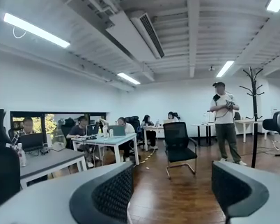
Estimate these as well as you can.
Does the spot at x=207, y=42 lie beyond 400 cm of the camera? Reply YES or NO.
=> NO
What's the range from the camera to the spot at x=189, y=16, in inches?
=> Around 48.5 in
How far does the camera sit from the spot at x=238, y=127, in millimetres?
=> Around 3046 mm
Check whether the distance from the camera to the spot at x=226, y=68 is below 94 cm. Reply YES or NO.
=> NO
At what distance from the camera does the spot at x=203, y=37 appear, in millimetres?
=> Around 1837 mm
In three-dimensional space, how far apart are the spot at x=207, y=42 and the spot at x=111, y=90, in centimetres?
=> Around 406.1 cm
